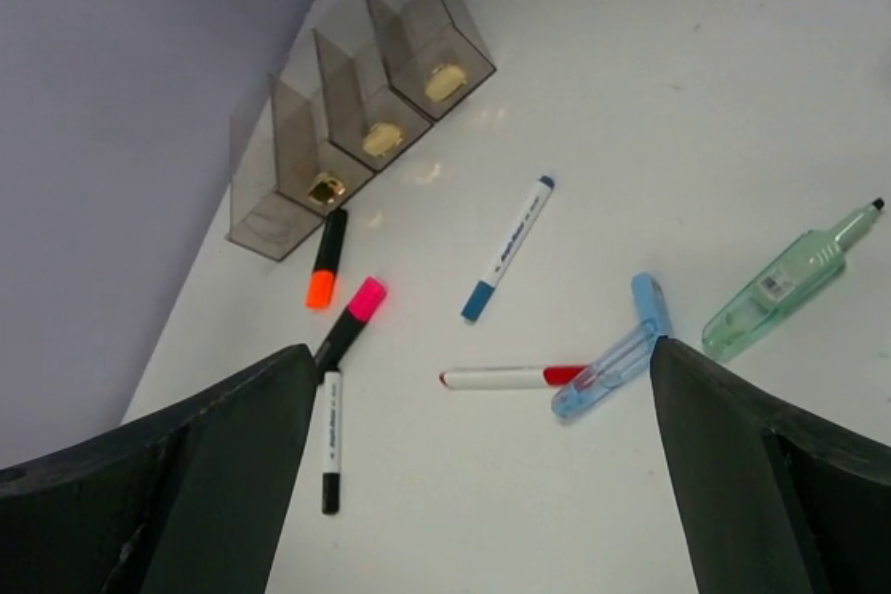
1. The pink-ended highlighter sideways from the fingers: how far?
A) 10.7 cm to the right
B) 10.7 cm to the left
B
2. How far ahead of the fingertips, along the gripper's axis, is the pink-ended highlighter?
A) 3.6 cm
B) 6.8 cm
C) 25.2 cm
D) 13.1 cm
C
